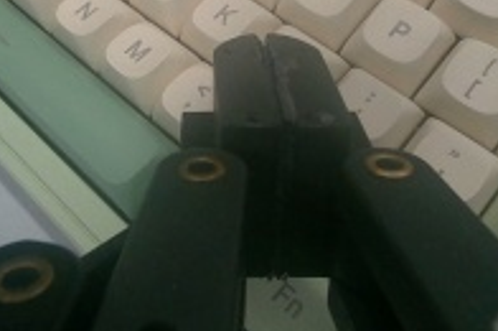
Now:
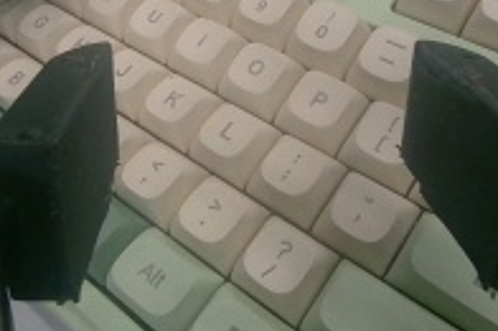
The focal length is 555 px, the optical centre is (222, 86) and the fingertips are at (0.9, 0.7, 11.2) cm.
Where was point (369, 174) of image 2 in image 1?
[453, 123]
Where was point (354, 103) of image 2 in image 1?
[442, 38]
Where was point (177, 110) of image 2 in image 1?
[228, 27]
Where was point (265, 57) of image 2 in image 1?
out of view
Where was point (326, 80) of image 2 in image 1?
[409, 8]
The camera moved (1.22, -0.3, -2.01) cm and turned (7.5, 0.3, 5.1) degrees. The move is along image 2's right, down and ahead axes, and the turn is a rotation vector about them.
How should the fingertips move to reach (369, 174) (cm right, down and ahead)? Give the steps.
In image 1: (453, 123)
Lens distortion: small
Corrected for the turn = (453, 123) rotated by (-7.5, -0.3, -5.1) degrees = (459, 176)
Parallax in x = 459 - 369 = 90 px
Pixels from centre = 459 - 222 = 237 px
Depth = (focal length * move right - pixels from centre * move ahead) / parallax = (555 * 1.22 - 237 * (-2.01)) / 90 = (677.1 - (-476.37)) / 90 = 1153.47 / 90 = 12.8 cm
Right of the camera = (x - centre x) * depth / focal length = (369 - 222) * 12.8 / 555 = 3.4 cm
Down from the camera = (y - centre y) * depth / focal length = (174 - 86) * 12.8 / 555 = 2.0 cm
Offset = (right, down, depth) - fingertips = (3.4, 2.0, 12.8) - (0.9, 0.7, 11.2) = (2.5, 1.3, 1.6) cm
Would closing now pinch that exact spot? maybe
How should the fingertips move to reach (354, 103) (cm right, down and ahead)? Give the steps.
In image 1: (442, 38)
Lens distortion: small
Corrected for the turn = (442, 38) rotated by (-7.5, -0.3, -5.1) degrees = (436, 92)
Parallax in x = 436 - 354 = 82 px
Pixels from centre = 436 - 222 = 214 px
Depth = (focal length * move right - pixels from centre * move ahead) / parallax = (555 * 1.22 - 214 * (-2.01)) / 82 = (677.1 - (-430.14)) / 82 = 1107.24 / 82 = 13.5 cm
Right of the camera = (x - centre x) * depth / focal length = (354 - 222) * 13.5 / 555 = 3.2 cm
Down from the camera = (y - centre y) * depth / focal length = (103 - 86) * 13.5 / 555 = 0.4 cm
Offset = (right, down, depth) - fingertips = (3.2, 0.4, 13.5) - (0.9, 0.7, 11.2) = (2.3, -0.3, 2.3) cm
Would closing now pinch that exact spot? no
